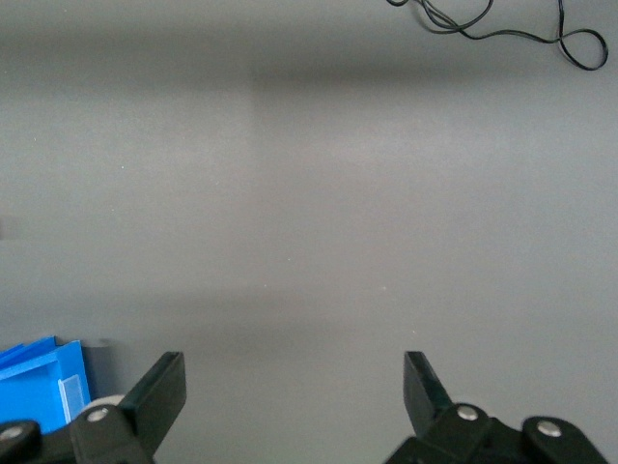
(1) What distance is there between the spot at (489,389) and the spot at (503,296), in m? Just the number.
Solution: 0.157
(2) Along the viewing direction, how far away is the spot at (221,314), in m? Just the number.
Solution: 0.613
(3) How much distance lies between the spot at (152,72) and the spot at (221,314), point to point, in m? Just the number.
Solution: 0.396
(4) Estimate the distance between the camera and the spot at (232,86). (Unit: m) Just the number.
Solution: 0.572
